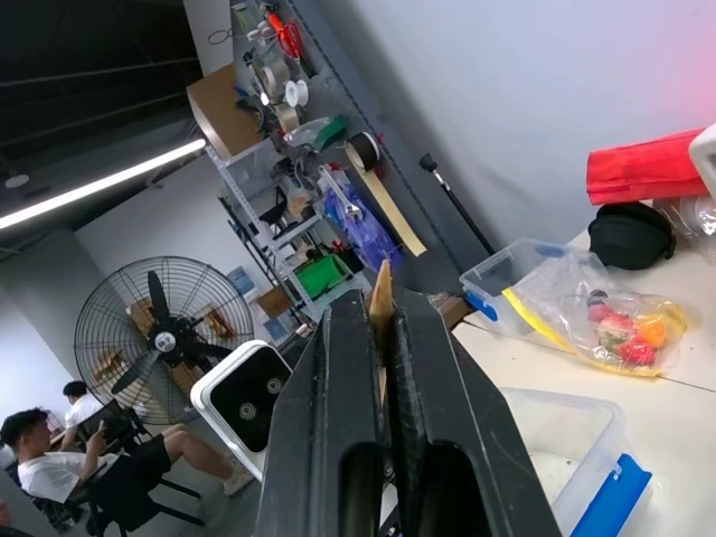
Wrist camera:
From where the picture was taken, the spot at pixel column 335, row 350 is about 71 mm away.
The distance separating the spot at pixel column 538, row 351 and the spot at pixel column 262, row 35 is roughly 1527 mm.
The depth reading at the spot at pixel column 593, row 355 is 455 mm.
